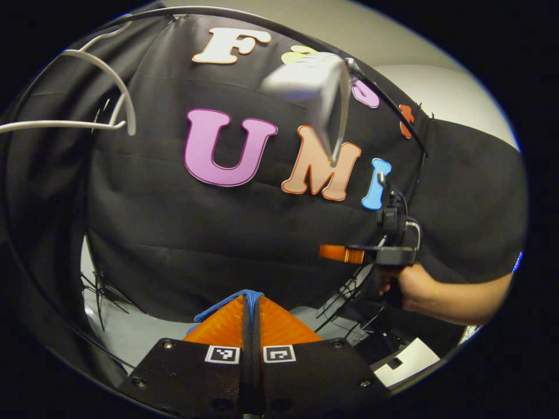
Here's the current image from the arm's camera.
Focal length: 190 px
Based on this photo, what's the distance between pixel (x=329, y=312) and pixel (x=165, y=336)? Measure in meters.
The vector from pixel (x=329, y=312) to pixel (x=165, y=336) has a length of 1.140 metres.
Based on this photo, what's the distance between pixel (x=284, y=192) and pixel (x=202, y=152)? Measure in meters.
The vector from pixel (x=284, y=192) to pixel (x=202, y=152) has a length of 0.338 metres.
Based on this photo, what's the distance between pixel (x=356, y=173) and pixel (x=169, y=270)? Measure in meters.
The vector from pixel (x=356, y=173) to pixel (x=169, y=270) has a length of 0.926 metres.
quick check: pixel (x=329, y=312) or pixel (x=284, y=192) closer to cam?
For pixel (x=329, y=312) versus pixel (x=284, y=192), closer to the camera is pixel (x=284, y=192).
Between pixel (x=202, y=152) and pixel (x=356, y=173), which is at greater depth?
Of the pair pixel (x=202, y=152) and pixel (x=356, y=173), the one farther out is pixel (x=356, y=173).
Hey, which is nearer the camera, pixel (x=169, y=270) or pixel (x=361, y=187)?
Measured from the camera, the closer of pixel (x=169, y=270) and pixel (x=361, y=187) is pixel (x=169, y=270).
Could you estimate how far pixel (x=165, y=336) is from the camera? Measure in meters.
Pixel (x=165, y=336) appears at a camera distance of 0.652 metres.
